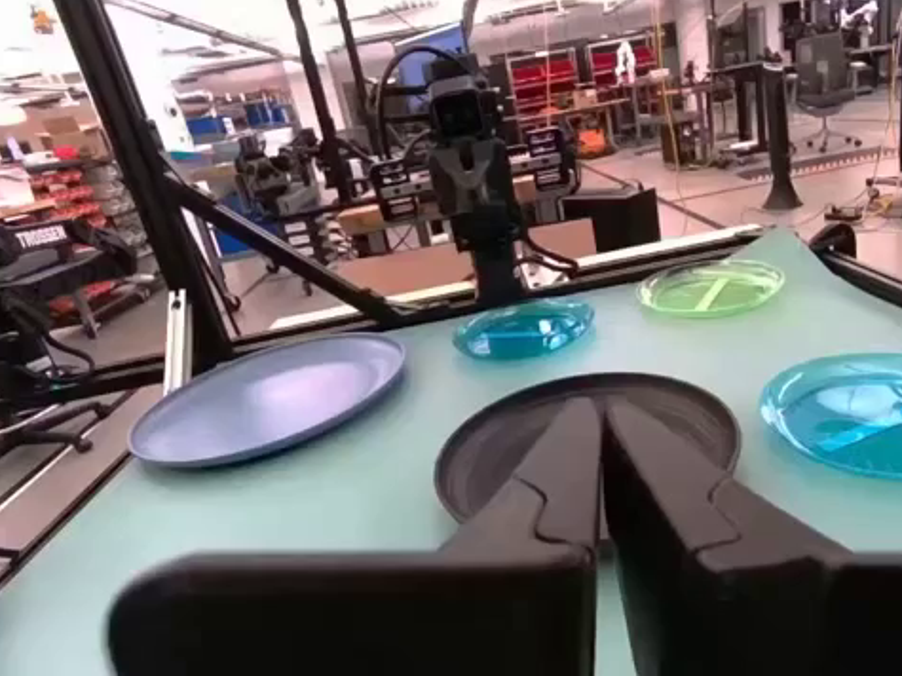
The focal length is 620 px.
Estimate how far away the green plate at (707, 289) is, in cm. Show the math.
Physical size ≈ 15.3 cm
Edges: (641, 298), (782, 281)
Size in the image = √((782 - 641)² + (298 - 281)²) = 142 px
Depth = focal length · physical size / size in the image = 620 · 15.3 / 142 = 66.8 cm
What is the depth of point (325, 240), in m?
2.43
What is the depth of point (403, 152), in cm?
57.7
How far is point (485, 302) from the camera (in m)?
0.76
